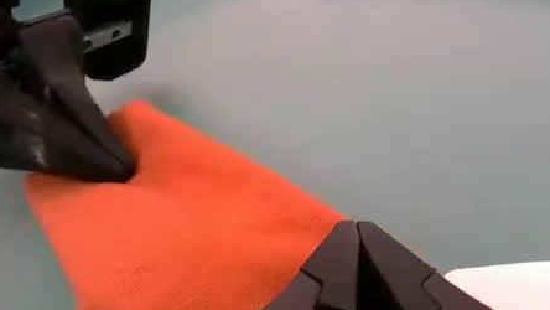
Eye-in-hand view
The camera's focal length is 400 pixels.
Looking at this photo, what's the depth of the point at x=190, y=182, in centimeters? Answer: 18.1
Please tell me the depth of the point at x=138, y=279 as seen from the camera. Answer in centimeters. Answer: 14.1
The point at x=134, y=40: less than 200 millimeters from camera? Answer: nope
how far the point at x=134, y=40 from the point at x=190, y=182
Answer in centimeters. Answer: 14.1
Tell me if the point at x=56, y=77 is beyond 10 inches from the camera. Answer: nope
